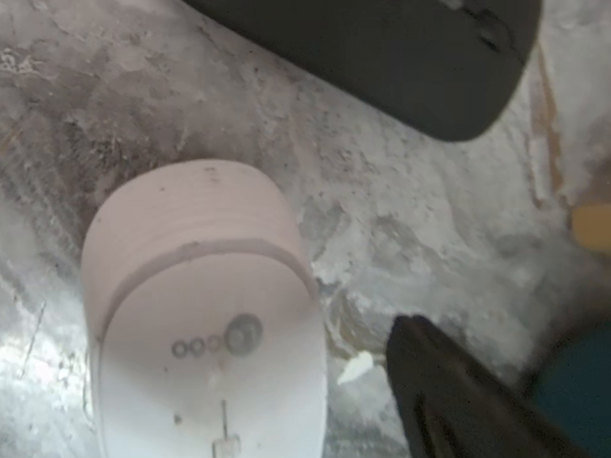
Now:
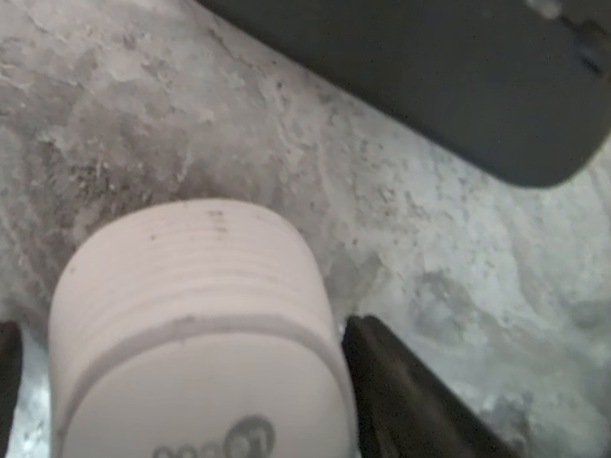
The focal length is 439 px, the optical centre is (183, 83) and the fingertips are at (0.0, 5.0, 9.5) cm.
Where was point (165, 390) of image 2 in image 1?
[178, 298]
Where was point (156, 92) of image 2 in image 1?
[157, 79]
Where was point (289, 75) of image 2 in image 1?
[263, 61]
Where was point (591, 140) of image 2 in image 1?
[498, 103]
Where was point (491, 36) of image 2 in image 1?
[412, 24]
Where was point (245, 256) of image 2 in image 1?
[234, 198]
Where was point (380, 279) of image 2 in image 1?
[342, 223]
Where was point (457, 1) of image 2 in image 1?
out of view
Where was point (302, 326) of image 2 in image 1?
[278, 246]
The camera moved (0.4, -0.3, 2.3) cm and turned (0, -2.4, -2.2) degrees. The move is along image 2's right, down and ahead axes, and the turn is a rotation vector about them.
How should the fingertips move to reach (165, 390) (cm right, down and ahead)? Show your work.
In image 1: (178, 298)
Lens distortion: small
Corrected for the turn = (178, 298) rotated by (0, 2.4, 2.2) degrees = (188, 298)
Disparity in y = 298 − 390 = -92 px
Pixels from centre = 298 − 83 = 215 px
Depth = (focal length × move down − pixels from centre × move ahead) / disparity = (439 × (-0.3) − 215 × 2.3) / (-92) = (-131.7 − 494.5) / (-92) = -626.2 / (-92) = 6.8 cm
Right of the camera ≈ -0.3 cm
Down from the camera ≈ 4.5 cm
From the fingertips = (right, down, depth) − fingertips = (-0.3, 4.5, 6.8) − (0.0, 5.0, 9.5) = (-0.3, -0.5, -2.7) cm
Between the fingers? maybe
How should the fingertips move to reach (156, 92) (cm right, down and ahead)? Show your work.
In image 1: (157, 79)
Lens distortion: small
Corrected for the turn = (157, 79) rotated by (0, 2.4, 2.2) degrees = (176, 78)
Disparity in x = 176 − 156 = 20 px
Pixels from centre = 176 − 183 = -7 px
Depth = (focal length × move right − pixels from centre × move ahead) / disparity = (439 × 0.4 − (-7) × 2.3) / 20 = (175.6 − (-16.1)) / 20 = 191.7 / 20 = 9.6 cm
Right of the camera = (x − centre x) × depth / focal length = (156 − 183) × 9.6 / 439 = -0.6 cm
Down from the camera = (y − centre y) × depth / focal length = (92 − 83) × 9.6 / 439 = 0.2 cm
From the fingertips = (right, down, depth) − fingertips = (-0.6, 0.2, 9.6) − (0.0, 5.0, 9.5) = (-0.6, -4.8, 0.1) cm
Between the fingers? no
